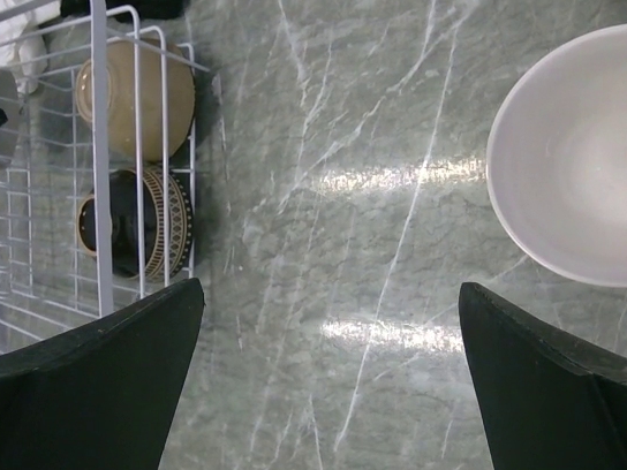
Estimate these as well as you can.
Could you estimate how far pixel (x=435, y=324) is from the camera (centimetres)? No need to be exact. About 31 centimetres
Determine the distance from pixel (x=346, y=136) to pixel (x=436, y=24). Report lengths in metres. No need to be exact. About 0.10 metres
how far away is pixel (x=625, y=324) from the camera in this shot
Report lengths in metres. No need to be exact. About 0.24 metres
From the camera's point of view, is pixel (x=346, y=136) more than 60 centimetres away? No
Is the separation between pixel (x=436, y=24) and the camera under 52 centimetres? Yes
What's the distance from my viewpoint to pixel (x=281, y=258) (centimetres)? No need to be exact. About 39 centimetres
